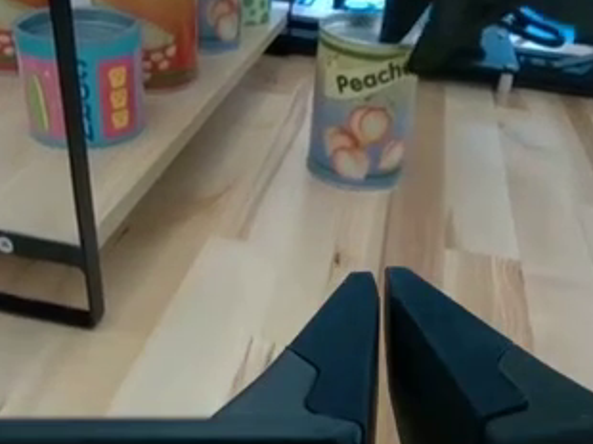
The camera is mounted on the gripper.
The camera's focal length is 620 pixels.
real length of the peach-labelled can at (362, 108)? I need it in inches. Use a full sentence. The longest side of the peach-labelled can at (362, 108) is approximately 4.3 inches.
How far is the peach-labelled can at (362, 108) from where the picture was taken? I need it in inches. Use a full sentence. The picture puts the peach-labelled can at (362, 108) at a depth of 14.8 inches.
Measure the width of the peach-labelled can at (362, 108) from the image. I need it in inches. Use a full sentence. The peach-labelled can at (362, 108) has a width of 2.5 inches.
